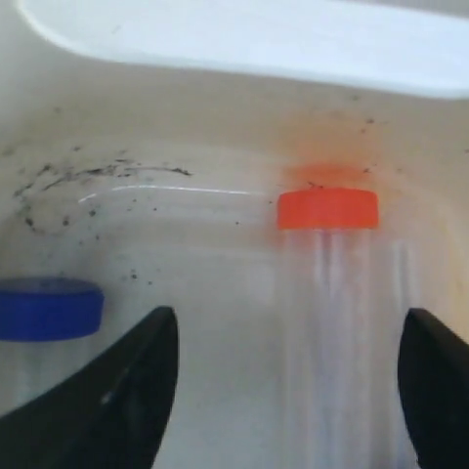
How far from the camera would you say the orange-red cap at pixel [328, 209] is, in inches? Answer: Roughly 5.7 in from the viewpoint.
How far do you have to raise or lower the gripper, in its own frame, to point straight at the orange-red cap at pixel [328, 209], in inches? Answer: Jog 0.9 in up.
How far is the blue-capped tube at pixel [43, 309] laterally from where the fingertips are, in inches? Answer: 2.6 in left, approximately.
